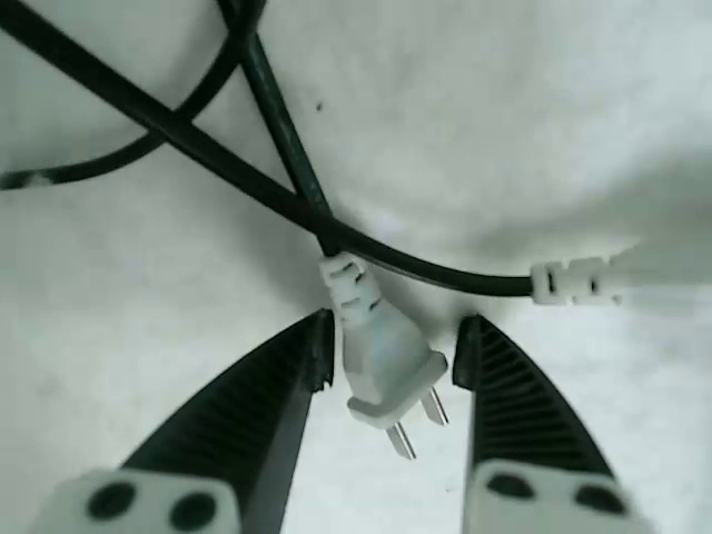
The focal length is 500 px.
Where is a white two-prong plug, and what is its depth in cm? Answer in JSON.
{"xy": [383, 363], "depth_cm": 11.3}
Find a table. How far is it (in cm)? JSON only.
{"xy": [124, 300], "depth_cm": 12.3}
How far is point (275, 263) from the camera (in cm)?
11.2
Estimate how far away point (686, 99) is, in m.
0.085
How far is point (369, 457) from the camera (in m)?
0.147
